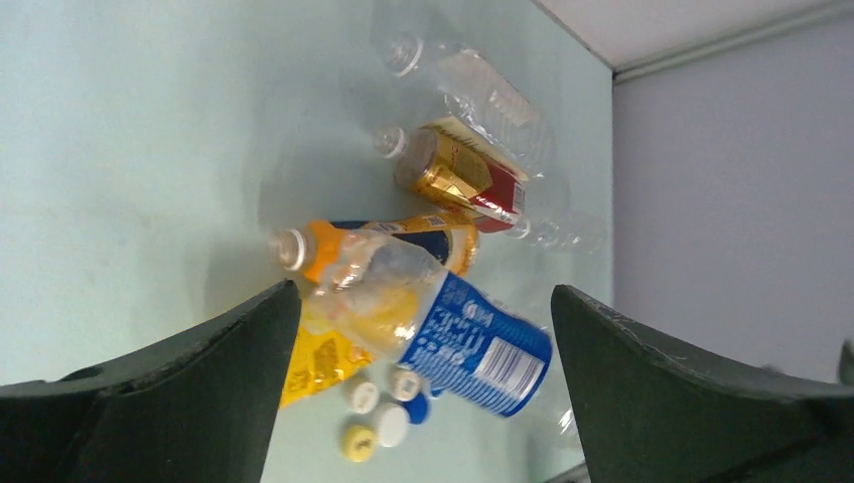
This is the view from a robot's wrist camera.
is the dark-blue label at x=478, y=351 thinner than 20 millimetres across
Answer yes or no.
no
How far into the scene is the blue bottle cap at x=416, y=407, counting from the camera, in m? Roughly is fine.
0.44 metres
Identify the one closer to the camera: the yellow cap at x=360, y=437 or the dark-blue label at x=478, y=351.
the dark-blue label
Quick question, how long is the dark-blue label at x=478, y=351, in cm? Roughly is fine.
8 centimetres
